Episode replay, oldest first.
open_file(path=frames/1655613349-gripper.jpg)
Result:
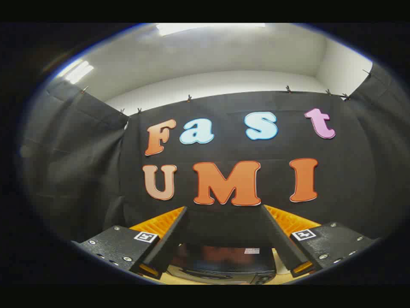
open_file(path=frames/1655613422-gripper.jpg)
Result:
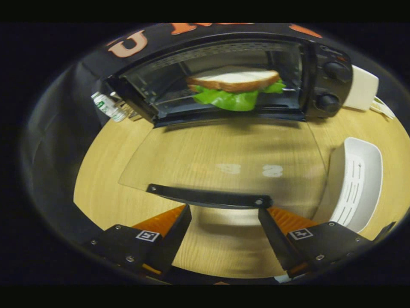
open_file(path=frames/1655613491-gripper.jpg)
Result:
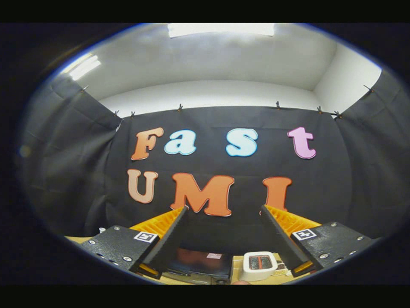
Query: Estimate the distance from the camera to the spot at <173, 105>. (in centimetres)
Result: From where the picture was taken, the spot at <173, 105> is about 216.2 centimetres away.
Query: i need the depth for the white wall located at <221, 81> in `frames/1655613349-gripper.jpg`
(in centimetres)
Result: The range from the camera to the white wall located at <221, 81> in `frames/1655613349-gripper.jpg` is 207.7 centimetres.
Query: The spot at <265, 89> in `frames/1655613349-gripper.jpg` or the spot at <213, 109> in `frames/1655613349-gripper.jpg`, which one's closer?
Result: Looking at the spot at <213, 109> in `frames/1655613349-gripper.jpg` and the spot at <265, 89> in `frames/1655613349-gripper.jpg`, what sits nearer the lens is the spot at <213, 109> in `frames/1655613349-gripper.jpg`.
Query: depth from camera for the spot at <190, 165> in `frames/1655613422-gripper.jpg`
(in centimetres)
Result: The distance from the camera to the spot at <190, 165> in `frames/1655613422-gripper.jpg` comes out to 23.3 centimetres.
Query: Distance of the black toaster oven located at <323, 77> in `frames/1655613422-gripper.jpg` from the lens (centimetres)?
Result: The distance from the camera to the black toaster oven located at <323, 77> in `frames/1655613422-gripper.jpg` comes out to 9.1 centimetres.
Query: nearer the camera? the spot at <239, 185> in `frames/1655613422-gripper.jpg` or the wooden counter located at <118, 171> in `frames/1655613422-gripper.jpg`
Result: When the spot at <239, 185> in `frames/1655613422-gripper.jpg` and the wooden counter located at <118, 171> in `frames/1655613422-gripper.jpg` are compared by distance to the camera, the closer is the spot at <239, 185> in `frames/1655613422-gripper.jpg`.
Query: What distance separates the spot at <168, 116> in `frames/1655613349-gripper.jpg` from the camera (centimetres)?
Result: The camera is separated from the spot at <168, 116> in `frames/1655613349-gripper.jpg` by 109.5 centimetres.
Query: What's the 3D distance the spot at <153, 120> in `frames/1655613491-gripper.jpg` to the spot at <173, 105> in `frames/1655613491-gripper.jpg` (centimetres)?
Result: The direct distance between the spot at <153, 120> in `frames/1655613491-gripper.jpg` and the spot at <173, 105> in `frames/1655613491-gripper.jpg` works out to 116.0 centimetres.
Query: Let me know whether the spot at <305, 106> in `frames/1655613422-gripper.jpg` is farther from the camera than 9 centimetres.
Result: Yep.
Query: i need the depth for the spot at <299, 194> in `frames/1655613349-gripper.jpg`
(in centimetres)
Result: By my estimate, the spot at <299, 194> in `frames/1655613349-gripper.jpg` is 60.5 centimetres from the camera.
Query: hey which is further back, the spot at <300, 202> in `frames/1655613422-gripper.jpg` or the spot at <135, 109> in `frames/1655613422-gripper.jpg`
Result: Out of the spot at <300, 202> in `frames/1655613422-gripper.jpg` and the spot at <135, 109> in `frames/1655613422-gripper.jpg`, the one further from the camera is the spot at <135, 109> in `frames/1655613422-gripper.jpg`.
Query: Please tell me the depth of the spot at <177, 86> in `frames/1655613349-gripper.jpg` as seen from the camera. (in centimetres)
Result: From where the picture was taken, the spot at <177, 86> in `frames/1655613349-gripper.jpg` is about 223.1 centimetres away.
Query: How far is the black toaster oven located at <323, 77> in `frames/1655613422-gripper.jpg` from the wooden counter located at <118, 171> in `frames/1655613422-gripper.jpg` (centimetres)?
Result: The distance of the black toaster oven located at <323, 77> in `frames/1655613422-gripper.jpg` from the wooden counter located at <118, 171> in `frames/1655613422-gripper.jpg` is about 45.2 centimetres.
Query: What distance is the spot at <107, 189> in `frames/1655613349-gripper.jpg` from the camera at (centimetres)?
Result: The camera sees the spot at <107, 189> in `frames/1655613349-gripper.jpg` at a depth of 97.8 centimetres.
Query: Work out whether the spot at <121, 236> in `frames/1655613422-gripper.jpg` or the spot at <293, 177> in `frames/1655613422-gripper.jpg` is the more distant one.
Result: Of the pair the spot at <121, 236> in `frames/1655613422-gripper.jpg` and the spot at <293, 177> in `frames/1655613422-gripper.jpg`, the one farther out is the spot at <293, 177> in `frames/1655613422-gripper.jpg`.
